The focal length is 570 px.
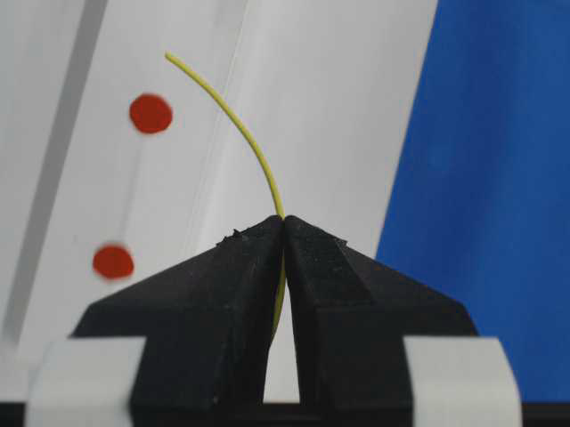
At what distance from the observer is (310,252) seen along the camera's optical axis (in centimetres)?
11.6

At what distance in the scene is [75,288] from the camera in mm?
231

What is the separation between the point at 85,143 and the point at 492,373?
0.197m

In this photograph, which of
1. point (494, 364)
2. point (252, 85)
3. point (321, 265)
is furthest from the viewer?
point (252, 85)

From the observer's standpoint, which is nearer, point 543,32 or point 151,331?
point 151,331

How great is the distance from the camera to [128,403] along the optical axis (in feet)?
0.199

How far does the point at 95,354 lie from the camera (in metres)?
0.066

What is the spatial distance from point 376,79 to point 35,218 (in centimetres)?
16.7

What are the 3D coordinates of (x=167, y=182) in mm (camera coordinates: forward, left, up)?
(233, 44, 11)

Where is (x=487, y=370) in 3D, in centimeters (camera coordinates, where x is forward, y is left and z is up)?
(6.5, -2.4, -1.8)

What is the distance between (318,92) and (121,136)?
0.093 meters

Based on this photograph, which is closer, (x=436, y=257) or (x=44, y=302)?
(x=44, y=302)

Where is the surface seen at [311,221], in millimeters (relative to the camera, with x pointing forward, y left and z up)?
(266, -17, -5)

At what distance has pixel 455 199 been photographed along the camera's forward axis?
0.276m

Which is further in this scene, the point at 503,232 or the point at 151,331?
the point at 503,232

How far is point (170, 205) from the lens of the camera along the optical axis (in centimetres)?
23.4

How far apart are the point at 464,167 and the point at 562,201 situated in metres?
0.054

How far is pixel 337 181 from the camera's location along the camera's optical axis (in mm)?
267

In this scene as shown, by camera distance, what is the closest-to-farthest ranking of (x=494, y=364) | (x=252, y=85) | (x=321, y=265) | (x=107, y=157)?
(x=494, y=364)
(x=321, y=265)
(x=107, y=157)
(x=252, y=85)

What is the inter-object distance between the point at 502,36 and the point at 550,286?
126 millimetres

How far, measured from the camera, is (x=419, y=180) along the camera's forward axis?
0.274 metres

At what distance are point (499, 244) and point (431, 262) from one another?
0.036 metres

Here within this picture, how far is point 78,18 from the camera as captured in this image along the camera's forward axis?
0.784ft
